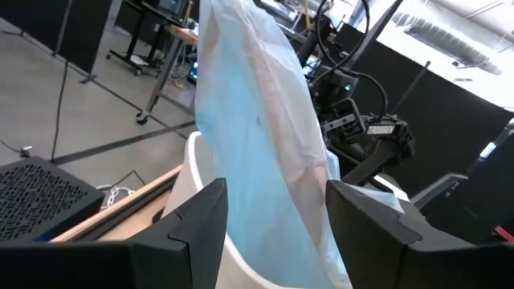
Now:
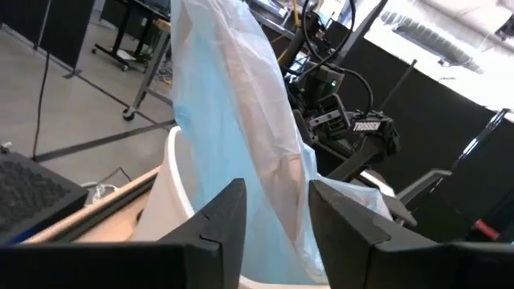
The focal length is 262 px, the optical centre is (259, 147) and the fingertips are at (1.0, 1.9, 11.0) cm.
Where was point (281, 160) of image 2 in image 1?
[307, 167]
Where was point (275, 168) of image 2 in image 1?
[302, 174]
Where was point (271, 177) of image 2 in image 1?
[297, 183]
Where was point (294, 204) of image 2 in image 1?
[317, 209]
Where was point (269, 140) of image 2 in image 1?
[296, 148]
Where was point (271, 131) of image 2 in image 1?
[298, 139]
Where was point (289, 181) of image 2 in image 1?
[314, 187]
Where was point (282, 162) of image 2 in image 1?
[308, 169]
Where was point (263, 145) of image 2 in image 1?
[291, 153]
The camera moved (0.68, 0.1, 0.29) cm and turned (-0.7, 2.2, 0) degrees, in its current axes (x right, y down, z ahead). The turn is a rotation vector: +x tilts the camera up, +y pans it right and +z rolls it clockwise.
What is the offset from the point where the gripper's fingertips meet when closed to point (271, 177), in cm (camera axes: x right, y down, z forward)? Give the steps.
Match in image 1: (297, 183)
Lens distortion: small
Corrected for the turn = (297, 183) rotated by (0.7, -2.2, 0) degrees = (287, 180)
Parallax in x = 287 - 271 = 16 px
Pixels from centre = 287 - 259 = 28 px
Depth = (focal length * move right - pixels from centre * move ahead) / parallax = (262 * 0.68 - 28 * 0.29) / 16 = (178.16 - 8.12) / 16 = 170.04 / 16 = 10.6 cm
Right of the camera = (x - centre x) * depth / focal length = (271 - 259) * 10.6 / 262 = 0.5 cm
Down from the camera = (y - centre y) * depth / focal length = (177 - 147) * 10.6 / 262 = 1.2 cm
From the fingertips = (right, down, depth) - fingertips = (0.5, 1.2, 10.6) - (1.0, 1.9, 11.0) = (-0.5, -0.7, -0.4) cm
Would the fingertips close on that exact spot? yes
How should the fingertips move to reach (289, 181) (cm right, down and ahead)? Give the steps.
Match in image 1: (314, 187)
Lens distortion: small
Corrected for the turn = (314, 187) rotated by (0.7, -2.2, 0) degrees = (303, 183)
Parallax in x = 303 - 289 = 14 px
Pixels from centre = 303 - 259 = 44 px
Depth = (focal length * move right - pixels from centre * move ahead) / parallax = (262 * 0.68 - 44 * 0.29) / 14 = (178.16 - 12.76) / 14 = 165.4 / 14 = 11.8 cm
Right of the camera = (x - centre x) * depth / focal length = (289 - 259) * 11.8 / 262 = 1.4 cm
Down from the camera = (y - centre y) * depth / focal length = (181 - 147) * 11.8 / 262 = 1.5 cm
From the fingertips = (right, down, depth) - fingertips = (1.4, 1.5, 11.8) - (1.0, 1.9, 11.0) = (0.4, -0.4, 0.8) cm
Would the fingertips close on that exact spot? maybe
